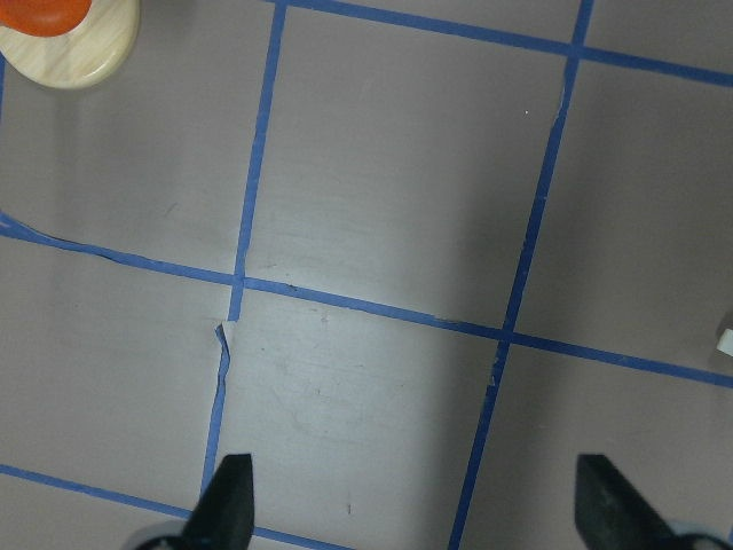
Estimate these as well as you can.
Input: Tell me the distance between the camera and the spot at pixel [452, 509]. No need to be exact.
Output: 49 cm.
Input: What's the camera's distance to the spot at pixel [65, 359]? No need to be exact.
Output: 50 cm.
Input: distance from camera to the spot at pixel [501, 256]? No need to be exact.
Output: 46 cm.
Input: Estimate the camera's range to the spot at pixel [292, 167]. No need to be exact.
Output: 46 cm.
